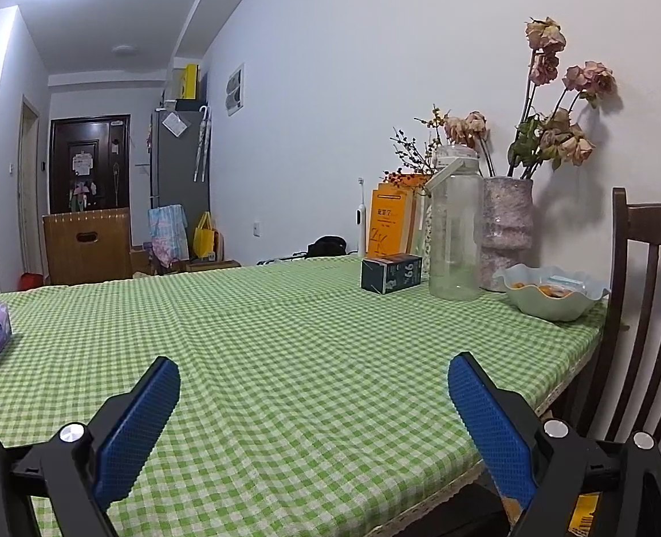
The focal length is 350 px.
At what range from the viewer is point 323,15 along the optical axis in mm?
1282

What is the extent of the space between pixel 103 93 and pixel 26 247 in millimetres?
2330

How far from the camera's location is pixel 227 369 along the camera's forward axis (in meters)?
0.379

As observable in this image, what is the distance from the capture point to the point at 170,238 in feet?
8.634

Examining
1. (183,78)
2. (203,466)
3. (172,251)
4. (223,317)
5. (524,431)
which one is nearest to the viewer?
(524,431)

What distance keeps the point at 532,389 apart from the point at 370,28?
1.245 m

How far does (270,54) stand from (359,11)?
875 millimetres

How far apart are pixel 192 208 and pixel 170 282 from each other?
249.8 centimetres

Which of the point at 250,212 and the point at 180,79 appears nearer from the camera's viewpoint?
the point at 250,212

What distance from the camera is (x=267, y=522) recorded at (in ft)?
0.569

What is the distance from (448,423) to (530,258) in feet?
1.993

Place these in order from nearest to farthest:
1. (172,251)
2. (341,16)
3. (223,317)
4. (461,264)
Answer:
(223,317) → (461,264) → (341,16) → (172,251)

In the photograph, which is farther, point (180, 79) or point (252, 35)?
point (180, 79)

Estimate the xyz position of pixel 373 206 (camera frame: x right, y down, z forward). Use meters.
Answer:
(0.128, -0.183, 1.019)

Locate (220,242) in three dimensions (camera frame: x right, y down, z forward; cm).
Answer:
(-92.4, -21.6, 287.0)

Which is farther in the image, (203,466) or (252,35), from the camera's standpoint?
(252,35)

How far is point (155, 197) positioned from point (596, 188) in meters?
3.159

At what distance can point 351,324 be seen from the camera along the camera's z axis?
52.6cm

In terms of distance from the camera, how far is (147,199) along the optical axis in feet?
13.897

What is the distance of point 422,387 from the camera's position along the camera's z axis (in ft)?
1.126

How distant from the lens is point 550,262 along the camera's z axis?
69.0 cm

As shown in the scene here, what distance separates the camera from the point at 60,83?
9.847 feet

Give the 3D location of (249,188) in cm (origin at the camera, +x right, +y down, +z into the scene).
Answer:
(-52.3, -51.5, 220.2)
